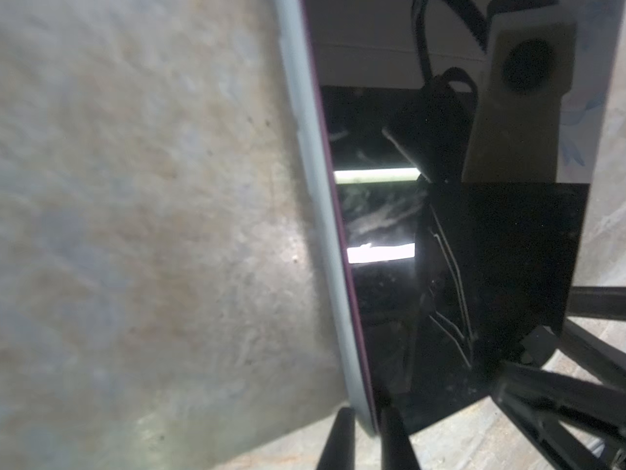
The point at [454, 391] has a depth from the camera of 0.098 meters.
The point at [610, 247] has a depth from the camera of 0.128 meters.
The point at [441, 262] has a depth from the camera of 0.081 meters.
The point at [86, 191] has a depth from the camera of 0.059 meters.
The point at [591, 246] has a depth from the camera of 0.121 meters.
